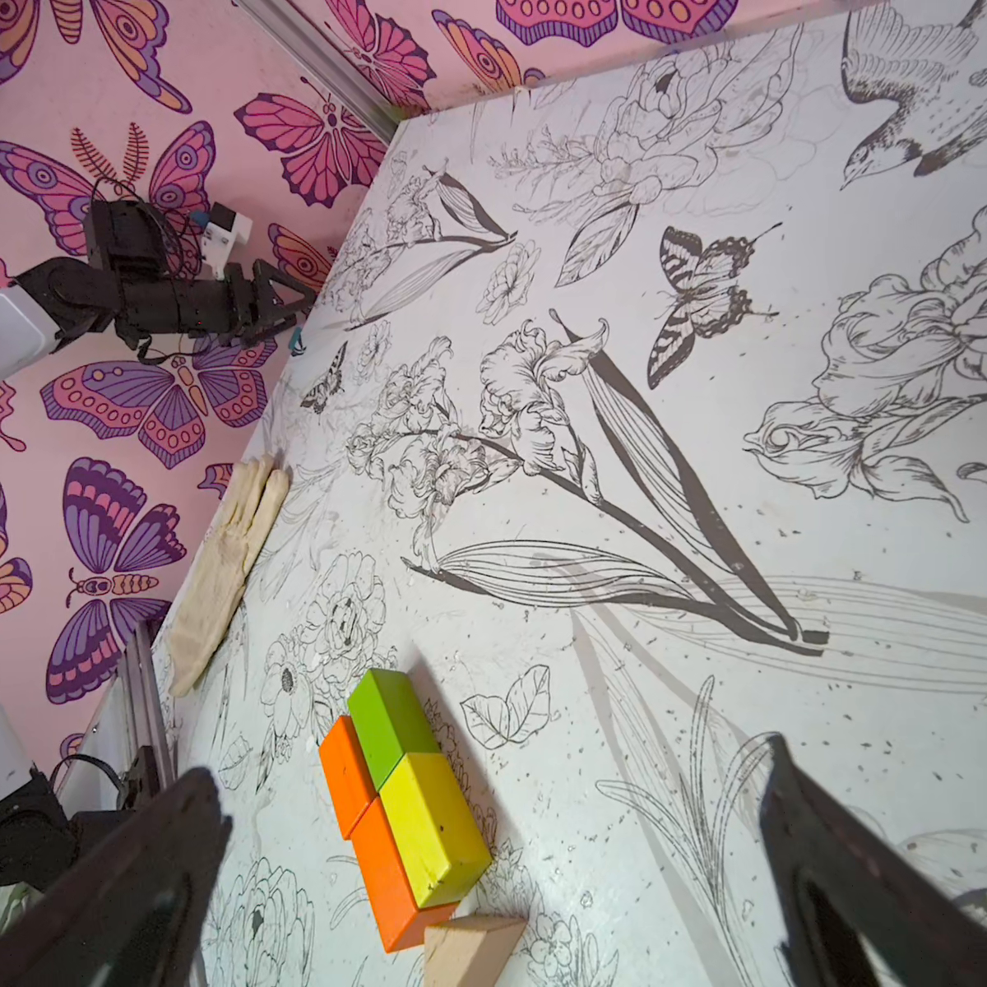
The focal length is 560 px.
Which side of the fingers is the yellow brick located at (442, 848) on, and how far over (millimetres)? left by 22 millimetres
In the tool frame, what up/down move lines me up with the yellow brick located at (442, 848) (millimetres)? down by 178 millimetres
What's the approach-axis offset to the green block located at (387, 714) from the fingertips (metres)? around 0.172 metres
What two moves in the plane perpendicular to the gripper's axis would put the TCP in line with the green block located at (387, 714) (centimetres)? left by 5.9 centimetres, then down by 17.0 centimetres
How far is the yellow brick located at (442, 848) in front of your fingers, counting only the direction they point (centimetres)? around 10.4 centimetres
